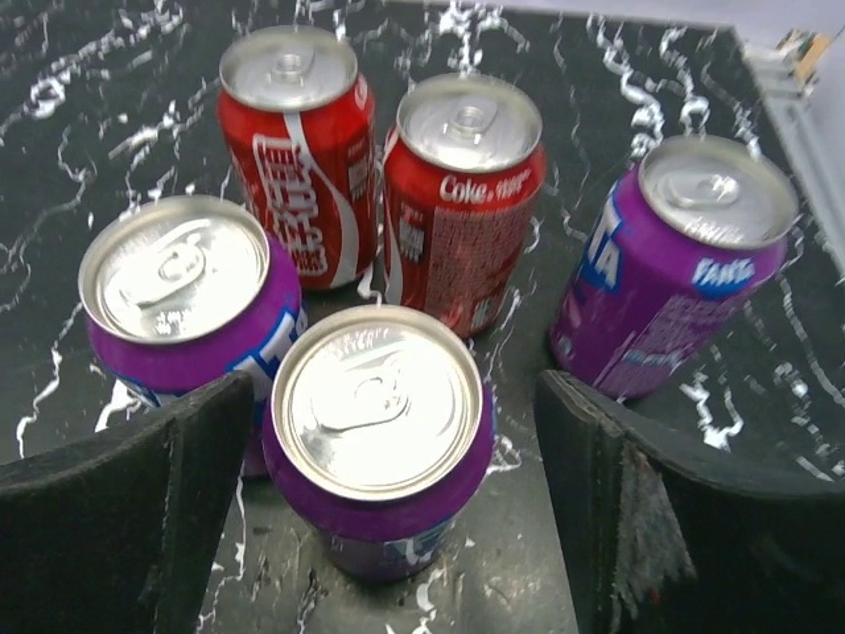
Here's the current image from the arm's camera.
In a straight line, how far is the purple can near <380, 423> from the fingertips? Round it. roughly 2 cm
